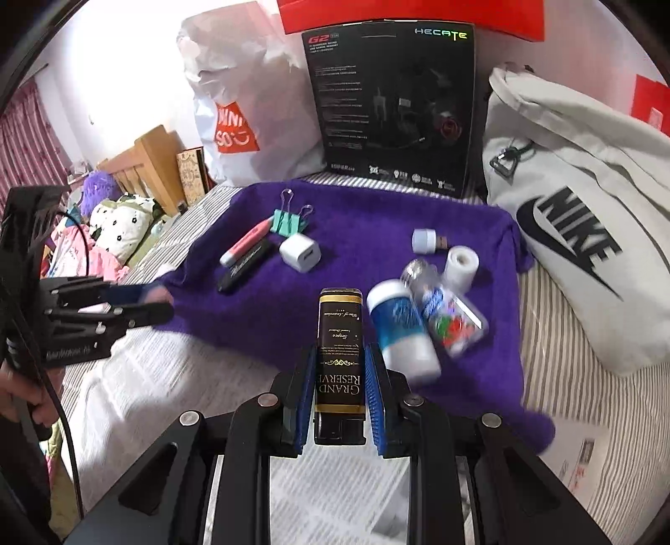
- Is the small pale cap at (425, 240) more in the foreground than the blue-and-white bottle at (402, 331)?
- no
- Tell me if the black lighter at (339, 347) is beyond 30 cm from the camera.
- no
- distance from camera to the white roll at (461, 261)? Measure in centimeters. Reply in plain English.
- The white roll at (461, 261) appears at a camera distance of 20 cm.
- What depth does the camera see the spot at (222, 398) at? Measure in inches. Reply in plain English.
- The distance from the camera to the spot at (222, 398) is 7 in.
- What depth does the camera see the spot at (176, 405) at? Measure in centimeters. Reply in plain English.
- From the viewpoint of this photo, the spot at (176, 405) is 19 cm away.
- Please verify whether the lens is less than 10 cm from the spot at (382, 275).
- no
